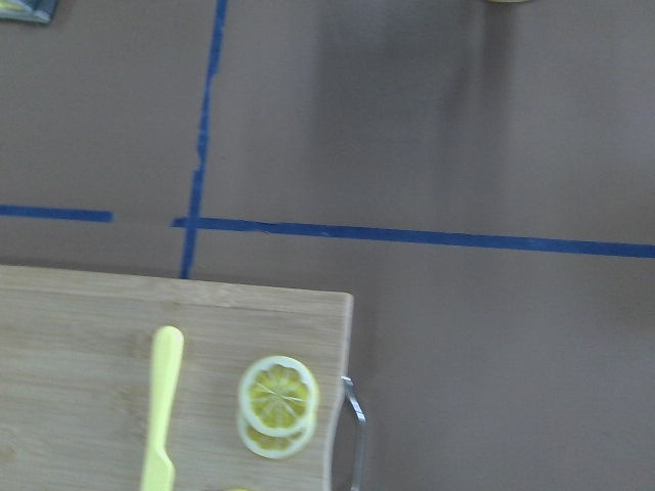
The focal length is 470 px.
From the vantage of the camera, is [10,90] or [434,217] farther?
[10,90]

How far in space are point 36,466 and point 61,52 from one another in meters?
0.357

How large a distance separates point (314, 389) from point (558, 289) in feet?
0.661

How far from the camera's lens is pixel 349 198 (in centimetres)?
38.9

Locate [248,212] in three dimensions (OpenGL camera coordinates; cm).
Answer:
(-6.7, 2.7, -39.6)

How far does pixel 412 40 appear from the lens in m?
0.398

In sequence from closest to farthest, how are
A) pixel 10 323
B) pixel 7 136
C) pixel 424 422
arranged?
pixel 424 422 → pixel 10 323 → pixel 7 136

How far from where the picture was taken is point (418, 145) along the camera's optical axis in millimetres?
388

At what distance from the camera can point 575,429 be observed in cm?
35.3

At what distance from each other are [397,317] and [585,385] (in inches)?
5.84

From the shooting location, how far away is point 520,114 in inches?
15.03

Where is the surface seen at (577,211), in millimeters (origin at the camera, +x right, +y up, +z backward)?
(194, 26, -369)

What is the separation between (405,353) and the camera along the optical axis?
1.217 ft

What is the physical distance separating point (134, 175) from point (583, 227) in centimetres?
37.2

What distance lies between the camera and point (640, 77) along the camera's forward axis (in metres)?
0.375

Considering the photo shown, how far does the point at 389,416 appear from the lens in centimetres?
36.7

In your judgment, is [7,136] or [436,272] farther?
[7,136]

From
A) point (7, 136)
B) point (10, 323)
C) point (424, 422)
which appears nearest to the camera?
point (424, 422)

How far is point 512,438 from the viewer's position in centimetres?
35.7

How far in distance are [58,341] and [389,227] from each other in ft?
0.932

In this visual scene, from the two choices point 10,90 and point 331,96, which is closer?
point 331,96

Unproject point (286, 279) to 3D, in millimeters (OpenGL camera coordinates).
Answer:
(-35, -29, -387)

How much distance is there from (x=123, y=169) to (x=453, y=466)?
1.195 feet
